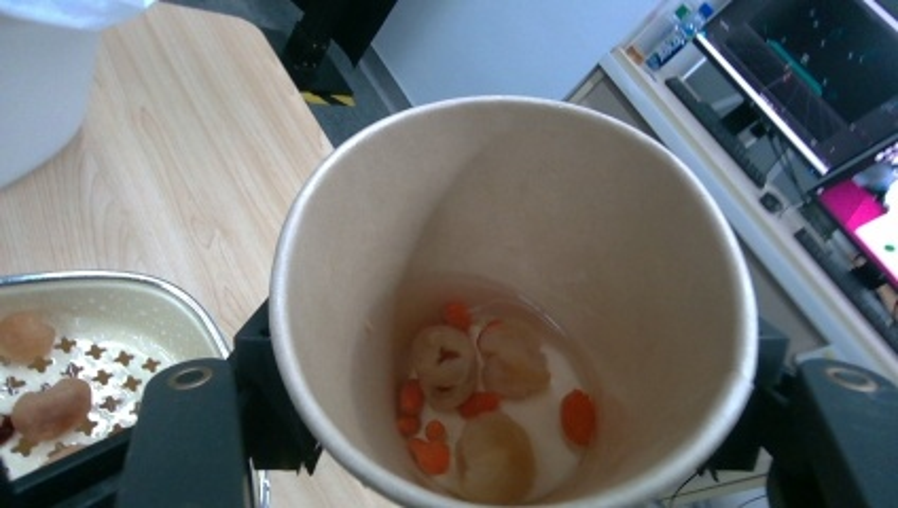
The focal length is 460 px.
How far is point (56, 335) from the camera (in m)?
0.193
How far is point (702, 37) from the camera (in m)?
1.506
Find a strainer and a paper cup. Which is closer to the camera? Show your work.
Strainer: pixel (66, 327), depth ≈ 20.1 cm
Paper cup: pixel (594, 212), depth ≈ 9.7 cm
Comparison: 9.7 < 20.1
Closer: paper cup
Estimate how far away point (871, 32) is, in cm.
126.6
